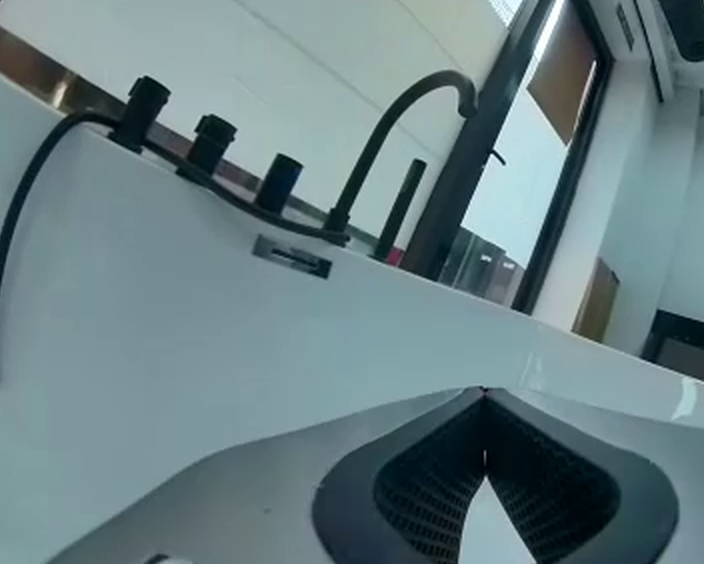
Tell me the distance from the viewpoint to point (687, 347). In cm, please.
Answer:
109.0
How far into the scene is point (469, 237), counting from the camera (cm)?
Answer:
128.5
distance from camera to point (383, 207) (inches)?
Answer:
45.8
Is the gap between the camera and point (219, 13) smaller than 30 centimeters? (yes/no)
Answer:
no
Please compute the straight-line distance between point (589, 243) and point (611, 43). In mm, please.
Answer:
1687
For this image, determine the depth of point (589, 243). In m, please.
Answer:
1.287
